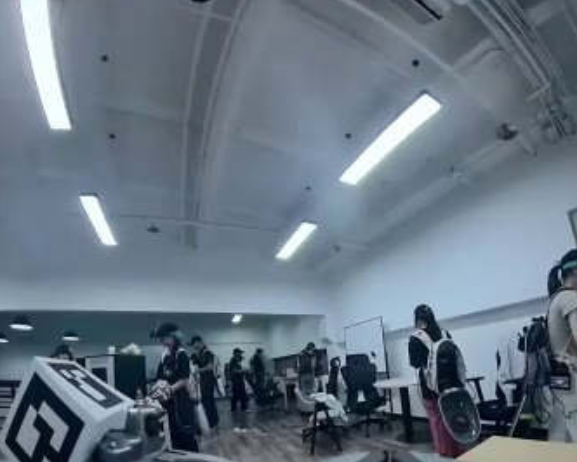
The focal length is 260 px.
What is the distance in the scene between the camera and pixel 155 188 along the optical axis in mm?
4074

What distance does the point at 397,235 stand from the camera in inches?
158.24

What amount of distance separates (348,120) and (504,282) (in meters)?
2.475

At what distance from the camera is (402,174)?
336.1 cm

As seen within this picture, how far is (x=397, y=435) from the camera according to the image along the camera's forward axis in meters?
2.486

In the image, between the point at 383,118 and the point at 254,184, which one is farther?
the point at 254,184

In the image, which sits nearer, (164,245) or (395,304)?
(395,304)

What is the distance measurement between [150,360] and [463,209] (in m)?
6.341

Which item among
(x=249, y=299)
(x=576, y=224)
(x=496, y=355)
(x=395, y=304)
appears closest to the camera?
(x=576, y=224)

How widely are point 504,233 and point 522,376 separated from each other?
1.593m

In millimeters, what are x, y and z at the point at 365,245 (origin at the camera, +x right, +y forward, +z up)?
(1340, 4584, -225)

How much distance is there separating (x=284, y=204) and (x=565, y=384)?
420.2 centimetres

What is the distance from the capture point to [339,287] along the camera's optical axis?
17.896 ft

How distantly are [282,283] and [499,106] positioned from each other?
15.699 ft

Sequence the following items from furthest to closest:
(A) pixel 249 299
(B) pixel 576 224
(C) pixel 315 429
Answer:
(A) pixel 249 299 → (C) pixel 315 429 → (B) pixel 576 224

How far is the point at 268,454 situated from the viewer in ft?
8.627

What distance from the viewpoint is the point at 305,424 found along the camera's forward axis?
368.2 cm

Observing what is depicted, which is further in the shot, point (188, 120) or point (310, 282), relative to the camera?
point (310, 282)

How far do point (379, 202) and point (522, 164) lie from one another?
2110 millimetres

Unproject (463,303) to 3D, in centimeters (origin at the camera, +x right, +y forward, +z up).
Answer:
(205.4, 257.6, -77.6)

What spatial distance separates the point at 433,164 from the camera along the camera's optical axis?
3.061m

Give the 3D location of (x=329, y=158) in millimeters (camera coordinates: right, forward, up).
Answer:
(482, 3472, 928)

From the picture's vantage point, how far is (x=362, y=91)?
2.569 meters
